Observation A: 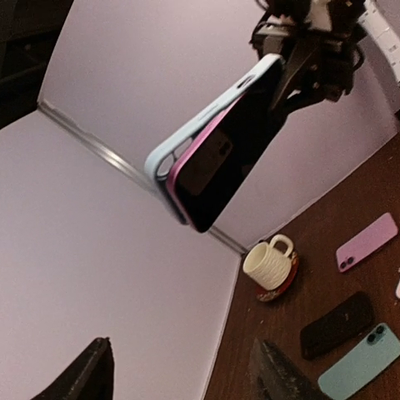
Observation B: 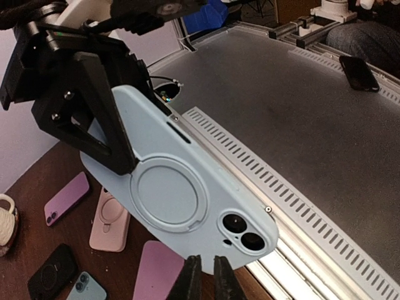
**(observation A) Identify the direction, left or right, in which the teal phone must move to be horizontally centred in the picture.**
left

